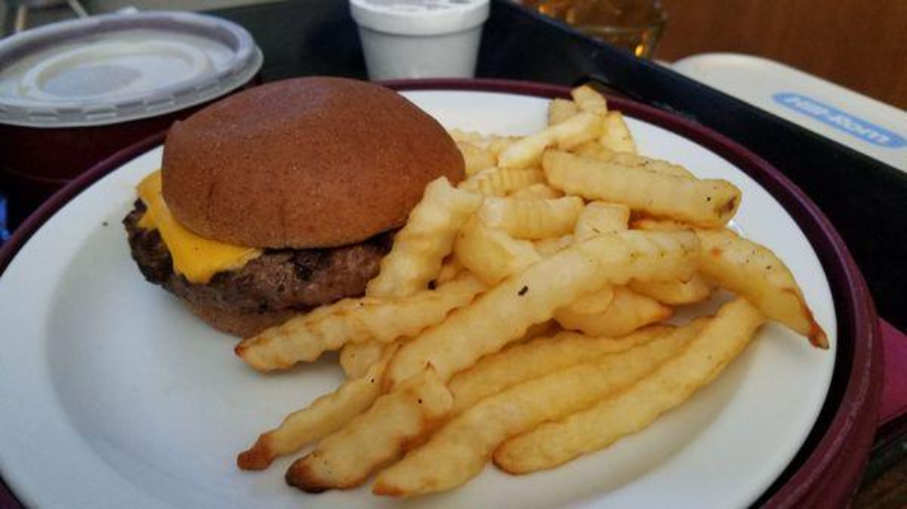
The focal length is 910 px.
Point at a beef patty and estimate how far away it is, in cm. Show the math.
Pixel: (262, 272)
Edges: (135, 260), (371, 278)
Apparent span = √((371 - 135)² + (278 - 260)²) = 237 px
True span ≈ 8.3 cm
Depth = focal length · true span / apparent span = 910 · 8.3 / 237 = 31.9 cm
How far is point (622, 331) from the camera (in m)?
0.292
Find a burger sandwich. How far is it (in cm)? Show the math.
Pixel: (284, 198)
Edges: (139, 268), (436, 123)
Apparent span = √((436 - 139)² + (268 - 123)²) = 331 px
True span ≈ 11.7 cm
Depth = focal length · true span / apparent span = 910 · 11.7 / 331 = 32.2 cm
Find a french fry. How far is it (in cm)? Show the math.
Pixel: (516, 419)
Edges: (374, 491), (682, 337)
Apparent span = √((682 - 374)² + (491 - 337)²) = 344 px
True span ≈ 10.1 cm
Depth = focal length · true span / apparent span = 910 · 10.1 / 344 = 26.7 cm
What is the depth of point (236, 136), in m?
0.324
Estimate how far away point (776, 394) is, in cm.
27.7
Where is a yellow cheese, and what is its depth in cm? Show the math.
Pixel: (188, 242)
Edges: (138, 189), (235, 269)
Apparent span = √((235 - 138)² + (269 - 189)²) = 126 px
True span ≈ 4.5 cm
Depth = focal length · true span / apparent span = 910 · 4.5 / 126 = 32.5 cm
